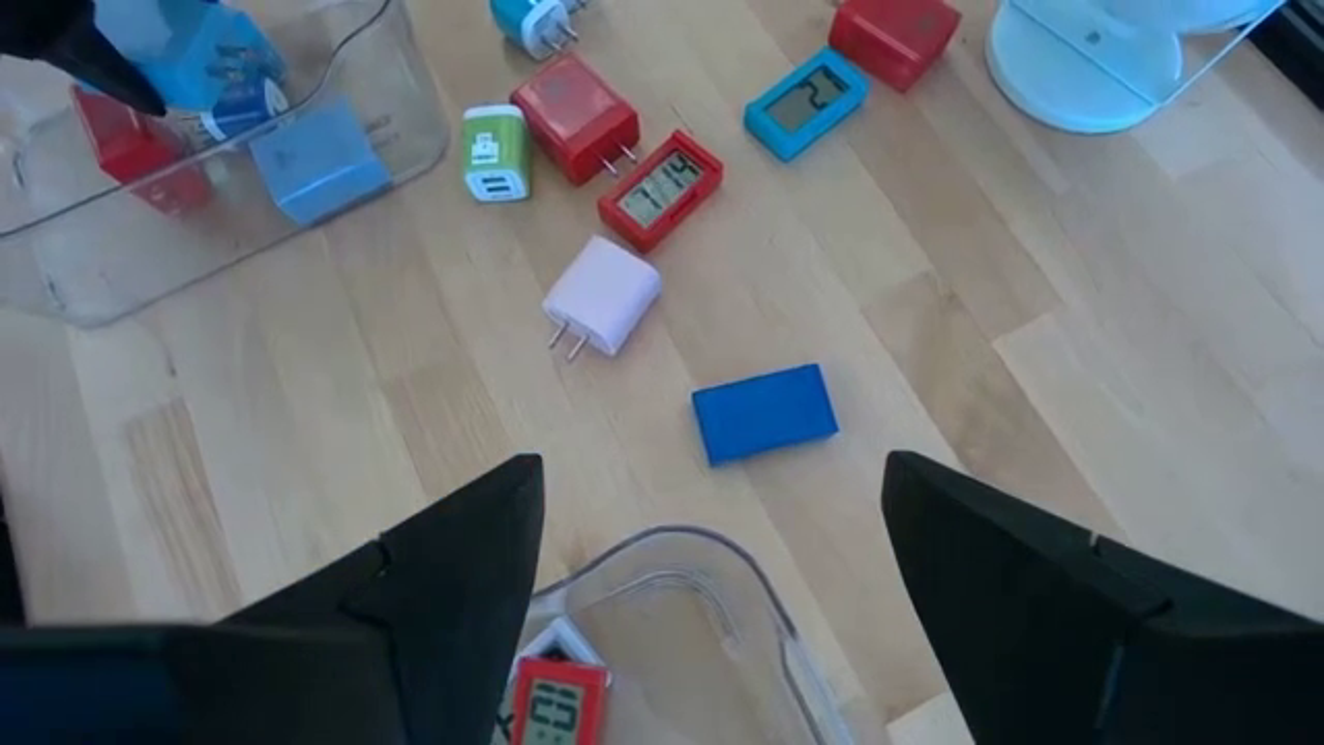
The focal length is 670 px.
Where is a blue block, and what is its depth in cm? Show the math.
Location: (766, 412)
Endpoints: (699, 430), (828, 397)
Span in the image = sqrt((828 - 699)^2 + (430 - 397)^2) = 133 px
True span: about 6.3 cm
Depth = focal length * true span / span in the image = 670 * 6.3 / 133 = 31.7 cm
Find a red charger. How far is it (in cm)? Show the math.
Location: (582, 116)
Endpoints: (538, 70), (613, 159)
Span in the image = sqrt((613 - 538)^2 + (159 - 70)^2) = 116 px
True span: about 6.3 cm
Depth = focal length * true span / span in the image = 670 * 6.3 / 116 = 36.4 cm
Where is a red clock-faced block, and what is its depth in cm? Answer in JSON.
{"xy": [135, 143], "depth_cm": 33.7}
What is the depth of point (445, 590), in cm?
6.9
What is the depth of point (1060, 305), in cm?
34.2
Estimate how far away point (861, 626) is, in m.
0.300
